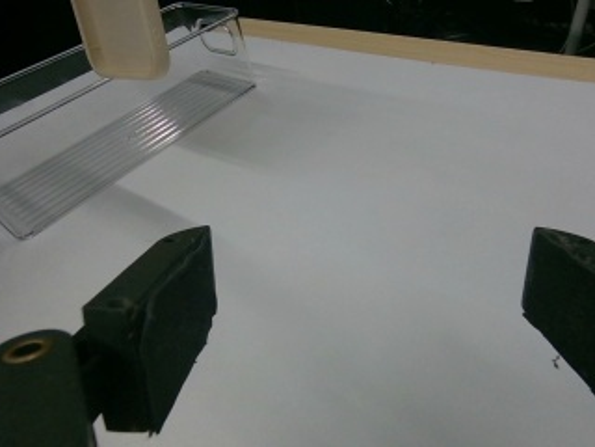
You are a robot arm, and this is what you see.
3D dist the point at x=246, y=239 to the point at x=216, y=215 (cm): 3.7
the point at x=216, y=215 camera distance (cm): 28.8
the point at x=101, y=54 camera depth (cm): 27.2
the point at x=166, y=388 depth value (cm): 7.4
